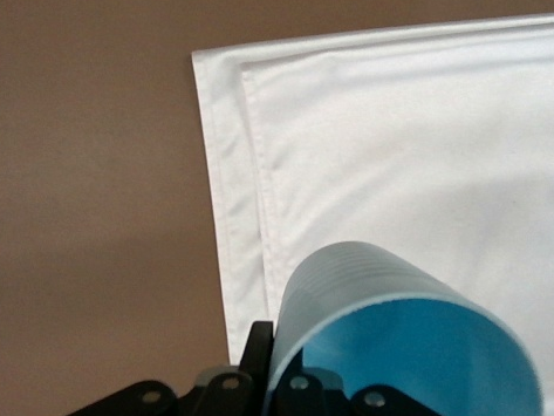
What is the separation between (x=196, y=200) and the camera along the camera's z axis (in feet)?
1.402

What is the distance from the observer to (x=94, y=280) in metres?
0.438

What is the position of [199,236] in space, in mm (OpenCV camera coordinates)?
(-72, 26, 431)

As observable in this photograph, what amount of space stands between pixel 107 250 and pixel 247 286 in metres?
0.135

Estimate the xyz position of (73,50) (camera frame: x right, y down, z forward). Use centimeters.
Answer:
(-18.4, -14.2, 41.3)

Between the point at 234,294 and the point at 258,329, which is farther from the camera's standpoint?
the point at 234,294

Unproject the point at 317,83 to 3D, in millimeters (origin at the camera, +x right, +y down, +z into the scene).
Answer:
(37, -113, 408)

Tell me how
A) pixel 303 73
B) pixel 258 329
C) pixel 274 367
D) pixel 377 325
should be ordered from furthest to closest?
pixel 303 73
pixel 377 325
pixel 258 329
pixel 274 367

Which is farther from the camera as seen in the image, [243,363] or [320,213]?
[320,213]

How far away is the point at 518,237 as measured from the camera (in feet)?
1.395

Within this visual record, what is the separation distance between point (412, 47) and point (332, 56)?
0.248ft

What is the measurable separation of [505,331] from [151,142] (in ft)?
1.162

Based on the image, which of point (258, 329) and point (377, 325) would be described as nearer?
point (258, 329)

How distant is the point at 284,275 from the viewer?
430mm

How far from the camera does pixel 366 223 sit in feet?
1.395

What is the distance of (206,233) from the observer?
1.413 feet

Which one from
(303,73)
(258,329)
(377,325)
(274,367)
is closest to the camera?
(274,367)

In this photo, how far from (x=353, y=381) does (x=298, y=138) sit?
0.853 feet

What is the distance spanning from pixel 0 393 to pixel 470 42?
0.551 metres

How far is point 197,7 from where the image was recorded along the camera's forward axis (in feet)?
1.334

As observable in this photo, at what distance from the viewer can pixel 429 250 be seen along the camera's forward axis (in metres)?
0.428

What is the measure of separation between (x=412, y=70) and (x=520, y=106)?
109mm

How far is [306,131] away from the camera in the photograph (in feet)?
1.361
